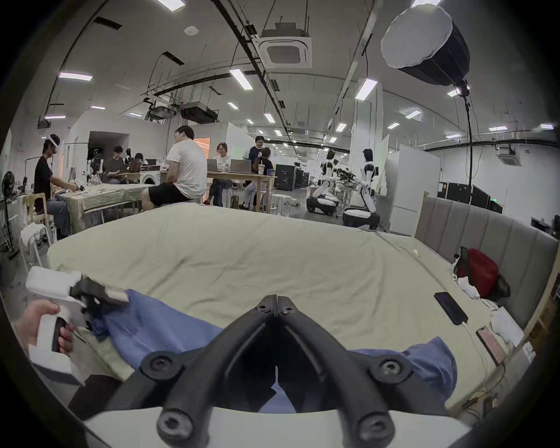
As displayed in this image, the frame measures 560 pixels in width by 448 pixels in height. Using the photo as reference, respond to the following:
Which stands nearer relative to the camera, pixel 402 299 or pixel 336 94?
pixel 402 299

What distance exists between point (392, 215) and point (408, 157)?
1182 mm

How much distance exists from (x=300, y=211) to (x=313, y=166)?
15.696 feet

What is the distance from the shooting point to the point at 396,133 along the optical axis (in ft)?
18.04

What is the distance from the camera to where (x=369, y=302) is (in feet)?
1.22

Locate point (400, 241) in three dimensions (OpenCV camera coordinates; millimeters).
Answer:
(779, 114, 889)

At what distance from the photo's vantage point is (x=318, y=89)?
5205mm

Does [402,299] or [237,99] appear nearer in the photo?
[402,299]

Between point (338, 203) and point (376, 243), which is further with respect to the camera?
point (338, 203)

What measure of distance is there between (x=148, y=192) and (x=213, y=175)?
0.88 metres

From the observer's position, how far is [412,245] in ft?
2.77

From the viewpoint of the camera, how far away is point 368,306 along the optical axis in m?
0.35

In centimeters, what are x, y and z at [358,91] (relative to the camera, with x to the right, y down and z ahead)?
(208.1, -352.6, 316.5)

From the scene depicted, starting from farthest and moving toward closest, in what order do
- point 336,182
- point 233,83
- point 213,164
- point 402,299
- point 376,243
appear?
point 233,83
point 336,182
point 213,164
point 376,243
point 402,299

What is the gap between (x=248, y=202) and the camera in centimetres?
333.5

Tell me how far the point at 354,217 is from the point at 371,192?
2.090ft

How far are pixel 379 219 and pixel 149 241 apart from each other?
322.0 cm

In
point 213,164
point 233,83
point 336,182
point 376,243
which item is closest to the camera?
point 376,243

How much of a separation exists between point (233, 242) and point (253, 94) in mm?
7633

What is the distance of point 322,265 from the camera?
0.56m

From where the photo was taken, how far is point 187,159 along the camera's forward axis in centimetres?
139.4

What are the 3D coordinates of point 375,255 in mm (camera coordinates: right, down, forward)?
(441, 142, 677)

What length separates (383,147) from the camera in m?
3.07
